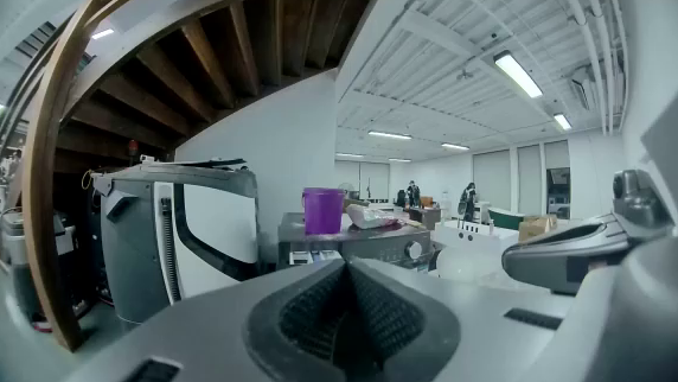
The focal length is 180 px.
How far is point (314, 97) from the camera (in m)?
2.046
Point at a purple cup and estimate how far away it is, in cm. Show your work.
Position in the image: (322, 211)
Opposite edges: (304, 211), (341, 211)
Size in the image = 341 − 304 = 37 px
True size ≈ 14.1 cm
Distance from the camera = focal length × true size / size in the image = 180 × 14.1 / 37 = 68.6 cm
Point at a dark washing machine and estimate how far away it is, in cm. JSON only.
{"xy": [351, 244], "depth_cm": 57.4}
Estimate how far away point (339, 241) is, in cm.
57.5
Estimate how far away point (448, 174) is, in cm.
561.3
